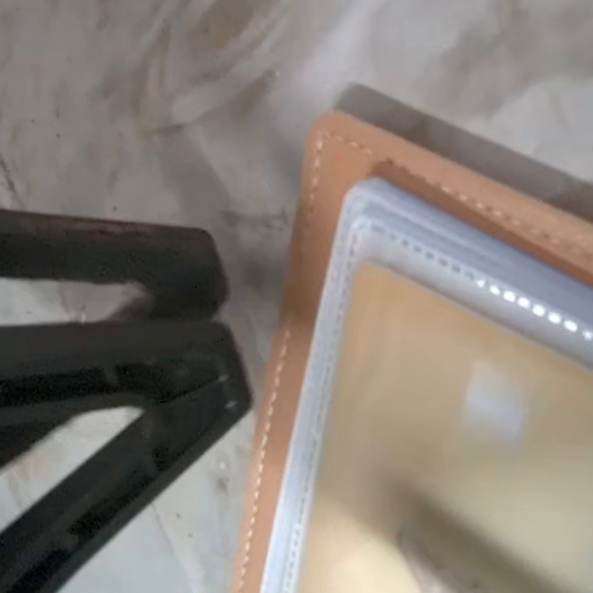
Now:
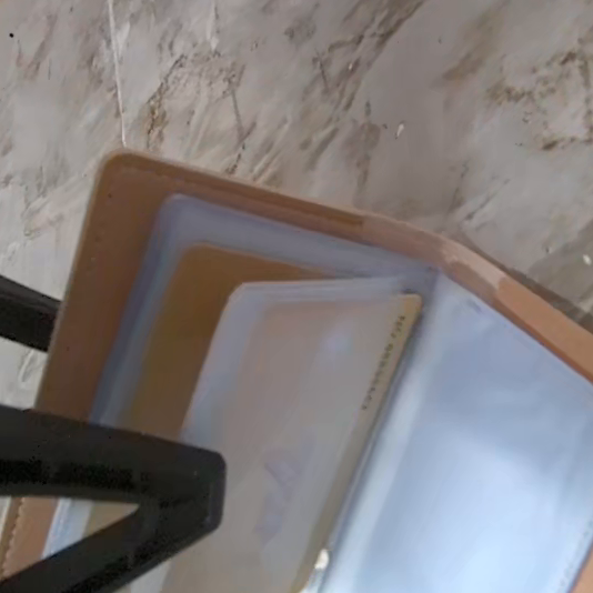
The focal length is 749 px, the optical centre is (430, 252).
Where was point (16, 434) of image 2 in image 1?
moved
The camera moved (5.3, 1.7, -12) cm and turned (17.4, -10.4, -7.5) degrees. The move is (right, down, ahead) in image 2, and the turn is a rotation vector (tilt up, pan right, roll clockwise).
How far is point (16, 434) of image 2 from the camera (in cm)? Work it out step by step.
Match in image 1: it moved, so can't triangulate
Depth by eye ~ 11.5 cm
